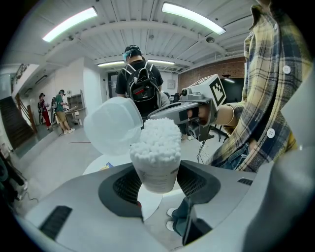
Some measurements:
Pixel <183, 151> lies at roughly one hundred fifty centimetres from the camera.
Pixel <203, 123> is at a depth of sixteen centimetres.
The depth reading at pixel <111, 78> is three hundred sixty-seven centimetres.
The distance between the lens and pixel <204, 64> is two hundred thirty-seven centimetres.
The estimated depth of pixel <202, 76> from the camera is two hundred sixty-nine centimetres.
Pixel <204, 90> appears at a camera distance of fourteen centimetres.
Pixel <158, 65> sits three hundred forty-five centimetres from the camera.
